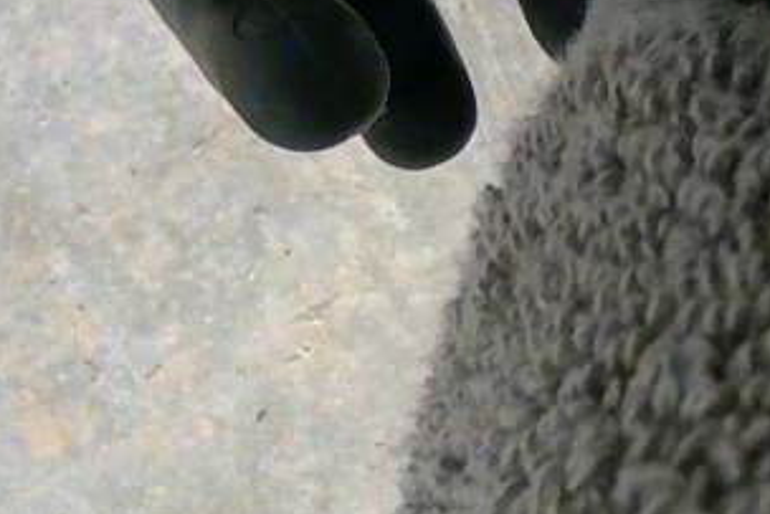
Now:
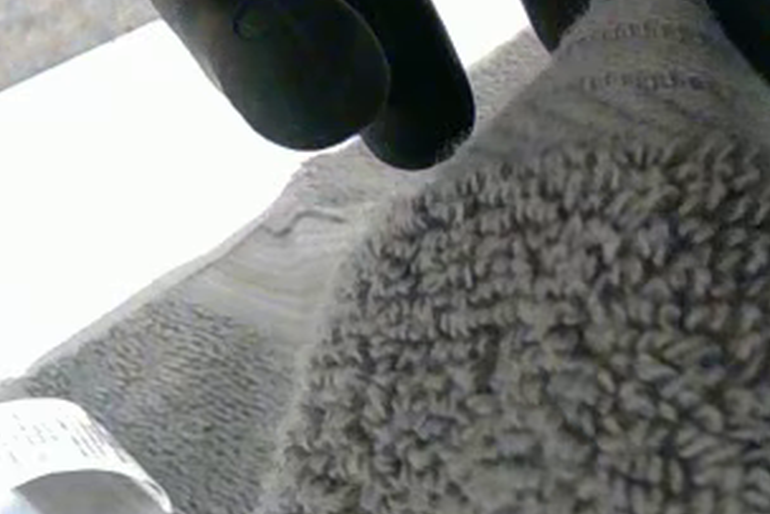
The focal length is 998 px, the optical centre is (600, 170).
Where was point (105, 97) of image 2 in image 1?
out of view
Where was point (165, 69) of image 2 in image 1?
out of view
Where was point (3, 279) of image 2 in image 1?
out of view
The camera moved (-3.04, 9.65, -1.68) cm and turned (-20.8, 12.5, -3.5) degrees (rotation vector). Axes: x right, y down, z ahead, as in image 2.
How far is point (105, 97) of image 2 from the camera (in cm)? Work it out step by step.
Same point in image 1: out of view, so can't triangulate
Depth by eye ~ 52.6 cm
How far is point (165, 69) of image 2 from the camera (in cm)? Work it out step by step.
Same point in image 1: out of view, so can't triangulate
Depth by eye ~ 53.2 cm
